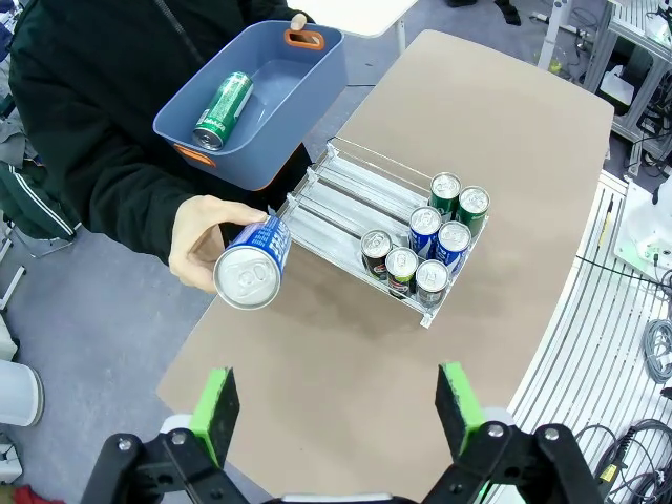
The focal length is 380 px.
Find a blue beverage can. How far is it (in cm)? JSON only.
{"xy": [425, 219], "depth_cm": 58.7}
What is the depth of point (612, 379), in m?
0.665
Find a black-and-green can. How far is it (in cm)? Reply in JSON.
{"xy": [217, 120], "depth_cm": 51.2}
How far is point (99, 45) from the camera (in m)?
0.441
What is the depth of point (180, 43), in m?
0.527
